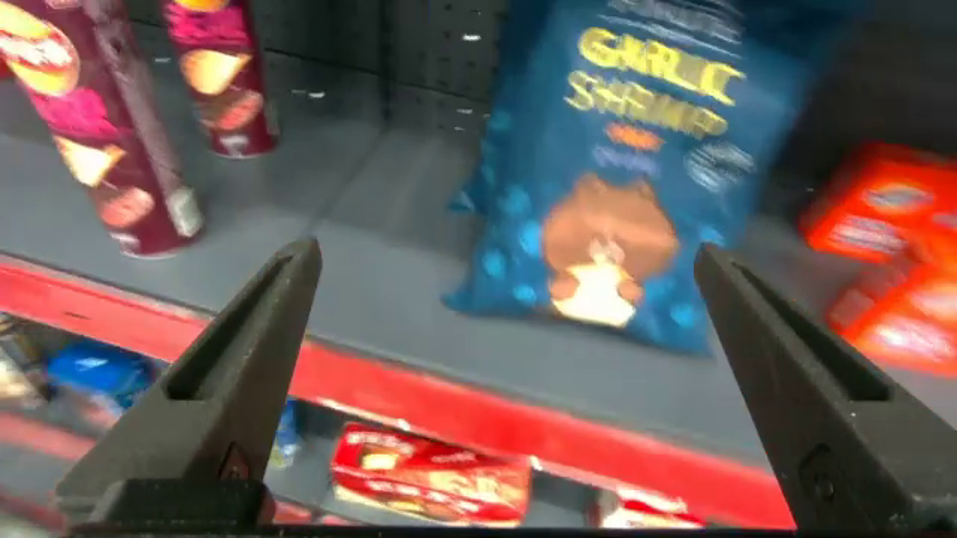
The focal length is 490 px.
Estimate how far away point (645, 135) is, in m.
0.333
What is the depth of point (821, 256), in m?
0.463
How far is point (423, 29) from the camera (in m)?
0.477
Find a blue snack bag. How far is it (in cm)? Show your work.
Pixel: (628, 165)
Endpoints: (514, 107), (756, 189)
Apparent size = sqrt((756 - 514)^2 + (189 - 107)^2) = 256 px
Actual size ≈ 16.7 cm
Distance from the camera = focal length * actual size / apparent size = 490 * 16.7 / 256 = 32.0 cm
